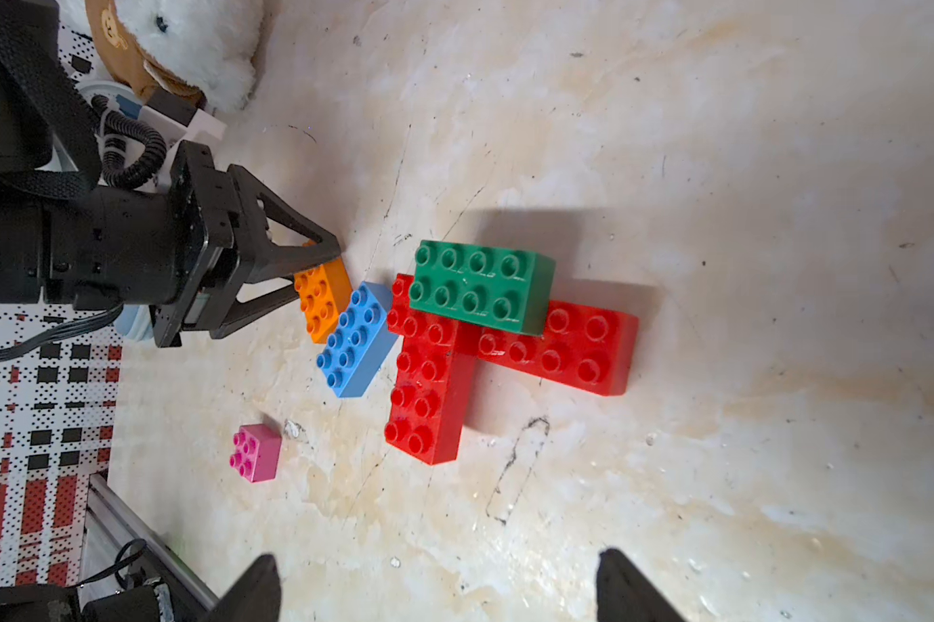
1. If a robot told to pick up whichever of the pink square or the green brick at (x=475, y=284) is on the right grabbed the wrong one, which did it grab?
the pink square
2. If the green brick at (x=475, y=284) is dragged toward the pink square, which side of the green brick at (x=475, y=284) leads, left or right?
left
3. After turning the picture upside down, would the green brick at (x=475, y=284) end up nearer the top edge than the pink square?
no
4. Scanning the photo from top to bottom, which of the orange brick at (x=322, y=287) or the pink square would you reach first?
the orange brick
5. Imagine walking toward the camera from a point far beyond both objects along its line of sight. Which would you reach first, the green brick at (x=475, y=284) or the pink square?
the pink square
